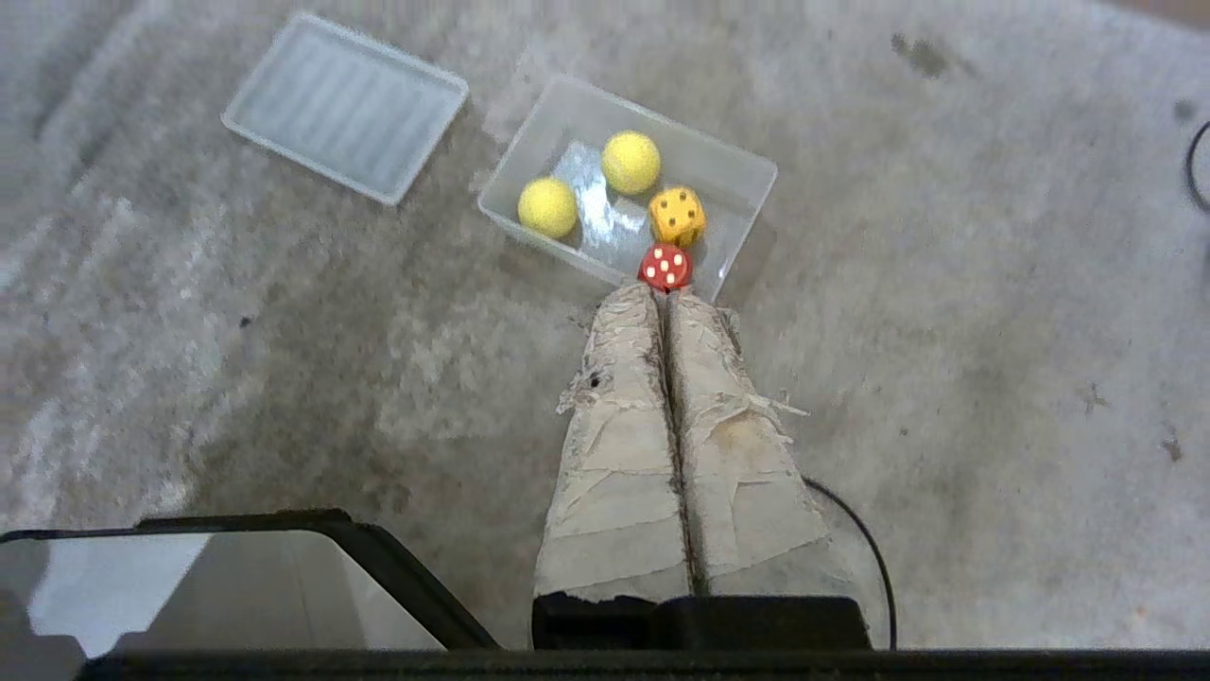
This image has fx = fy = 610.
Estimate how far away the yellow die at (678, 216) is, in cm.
64.0
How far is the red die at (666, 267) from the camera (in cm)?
62.2
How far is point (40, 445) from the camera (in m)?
0.688
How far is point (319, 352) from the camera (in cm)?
68.8
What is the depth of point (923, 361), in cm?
63.3
